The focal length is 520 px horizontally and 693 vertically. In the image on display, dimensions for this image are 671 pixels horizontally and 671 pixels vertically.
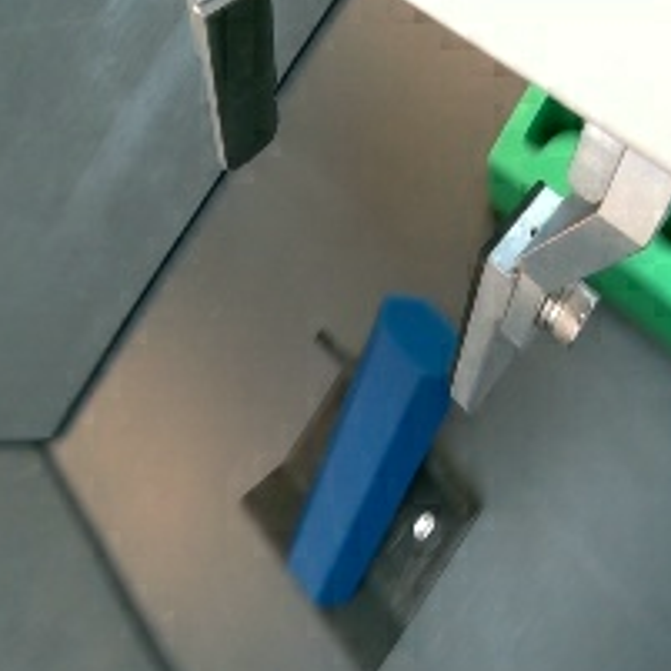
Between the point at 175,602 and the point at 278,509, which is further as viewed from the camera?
the point at 175,602

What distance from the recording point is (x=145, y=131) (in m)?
0.41

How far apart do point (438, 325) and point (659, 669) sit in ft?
0.67

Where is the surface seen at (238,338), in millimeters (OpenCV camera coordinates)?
(-77, 2, 415)

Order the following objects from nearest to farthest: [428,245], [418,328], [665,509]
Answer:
[418,328] < [665,509] < [428,245]

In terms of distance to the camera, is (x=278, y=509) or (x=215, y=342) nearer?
(x=278, y=509)

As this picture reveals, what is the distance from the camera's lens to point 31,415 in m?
0.44

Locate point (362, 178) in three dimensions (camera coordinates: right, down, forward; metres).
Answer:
(0.021, -0.091, 0.407)

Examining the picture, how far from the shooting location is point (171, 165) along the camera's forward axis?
0.42 metres

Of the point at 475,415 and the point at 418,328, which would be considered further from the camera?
the point at 475,415

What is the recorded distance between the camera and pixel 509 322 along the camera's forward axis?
119mm

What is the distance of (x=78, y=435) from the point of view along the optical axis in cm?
44.5

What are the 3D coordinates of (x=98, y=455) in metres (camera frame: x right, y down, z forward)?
(-0.201, 0.077, 0.436)

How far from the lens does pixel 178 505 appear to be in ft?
1.33

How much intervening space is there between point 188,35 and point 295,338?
0.655 feet

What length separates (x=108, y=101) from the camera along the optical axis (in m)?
0.40

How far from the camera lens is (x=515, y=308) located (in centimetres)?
11.7

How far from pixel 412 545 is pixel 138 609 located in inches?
8.69

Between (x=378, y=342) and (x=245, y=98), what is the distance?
0.400 ft

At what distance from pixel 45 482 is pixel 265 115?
384mm

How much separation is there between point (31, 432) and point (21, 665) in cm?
14.5

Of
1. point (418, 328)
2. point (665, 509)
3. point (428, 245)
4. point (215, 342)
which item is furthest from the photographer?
point (215, 342)

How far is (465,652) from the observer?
332mm
